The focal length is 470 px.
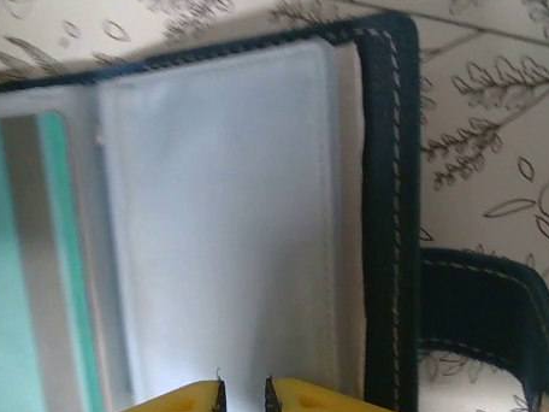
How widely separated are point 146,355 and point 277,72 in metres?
0.073

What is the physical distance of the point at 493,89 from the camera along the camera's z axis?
0.317 feet

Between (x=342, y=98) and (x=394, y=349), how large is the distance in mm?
47

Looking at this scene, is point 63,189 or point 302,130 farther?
point 63,189

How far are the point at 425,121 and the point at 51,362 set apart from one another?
110 millimetres

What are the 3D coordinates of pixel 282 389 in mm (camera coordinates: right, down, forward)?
(1, 33, 83)

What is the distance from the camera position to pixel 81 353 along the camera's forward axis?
0.116 m

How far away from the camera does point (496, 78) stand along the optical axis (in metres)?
0.096

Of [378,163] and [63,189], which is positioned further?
[63,189]

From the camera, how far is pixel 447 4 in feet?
0.316

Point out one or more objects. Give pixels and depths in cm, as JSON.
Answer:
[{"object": "card holder", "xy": [389, 174], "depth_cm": 8.6}]

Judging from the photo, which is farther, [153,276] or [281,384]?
[153,276]

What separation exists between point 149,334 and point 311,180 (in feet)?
0.183

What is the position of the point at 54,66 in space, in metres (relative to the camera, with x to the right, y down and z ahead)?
(-0.058, -0.037, 0.121)

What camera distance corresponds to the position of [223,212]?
9.7 centimetres

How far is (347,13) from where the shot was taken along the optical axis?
10.1 cm

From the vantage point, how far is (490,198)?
10.0 cm

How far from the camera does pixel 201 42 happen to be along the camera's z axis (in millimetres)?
110
